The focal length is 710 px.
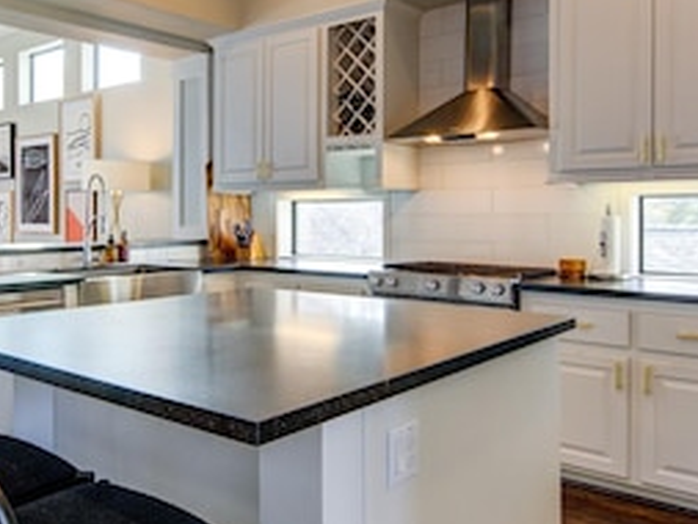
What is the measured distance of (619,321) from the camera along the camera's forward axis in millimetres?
3245

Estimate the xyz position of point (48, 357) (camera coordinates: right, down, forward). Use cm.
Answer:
(-63, 20, 142)

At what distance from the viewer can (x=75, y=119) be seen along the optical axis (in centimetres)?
646

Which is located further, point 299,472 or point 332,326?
point 332,326

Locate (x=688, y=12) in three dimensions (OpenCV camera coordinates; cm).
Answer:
(141, -109, 327)

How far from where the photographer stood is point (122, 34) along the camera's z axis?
14.5 feet

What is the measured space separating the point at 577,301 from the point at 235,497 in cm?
219

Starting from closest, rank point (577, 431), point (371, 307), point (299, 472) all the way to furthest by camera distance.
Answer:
point (299, 472)
point (371, 307)
point (577, 431)

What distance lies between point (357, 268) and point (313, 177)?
0.65 m

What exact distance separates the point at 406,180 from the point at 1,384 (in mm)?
2872

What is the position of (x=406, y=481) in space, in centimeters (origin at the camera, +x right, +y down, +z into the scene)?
(10, 44, 153)

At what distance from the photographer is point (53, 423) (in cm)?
187

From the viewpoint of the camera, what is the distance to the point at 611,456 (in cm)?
333

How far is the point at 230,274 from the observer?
4569 mm

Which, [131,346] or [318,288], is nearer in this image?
[131,346]

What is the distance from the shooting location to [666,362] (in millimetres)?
3169

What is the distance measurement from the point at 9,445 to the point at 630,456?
2572 millimetres

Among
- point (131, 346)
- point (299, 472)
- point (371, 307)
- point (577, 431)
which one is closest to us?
point (299, 472)

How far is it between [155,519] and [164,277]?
3.00m

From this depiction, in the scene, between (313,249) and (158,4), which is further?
(313,249)

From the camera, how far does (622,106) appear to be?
3.45 metres

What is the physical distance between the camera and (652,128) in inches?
133

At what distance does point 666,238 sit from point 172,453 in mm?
2970
